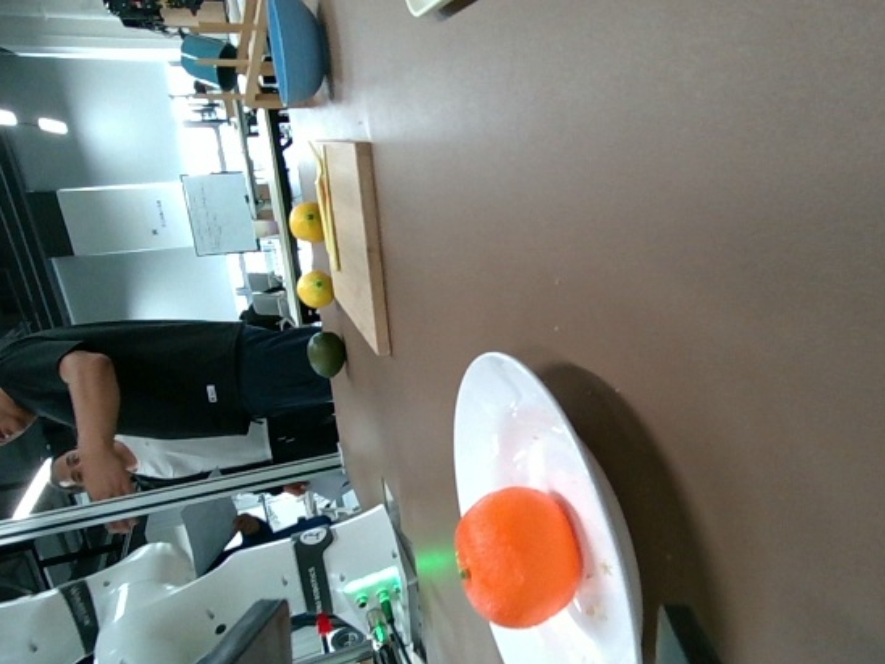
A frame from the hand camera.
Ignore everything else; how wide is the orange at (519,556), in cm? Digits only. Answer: 6.4
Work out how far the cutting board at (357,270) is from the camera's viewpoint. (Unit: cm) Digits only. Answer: 77.9
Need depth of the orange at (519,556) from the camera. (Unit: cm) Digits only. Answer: 31.5
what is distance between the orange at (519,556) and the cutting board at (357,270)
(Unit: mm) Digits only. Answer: 558
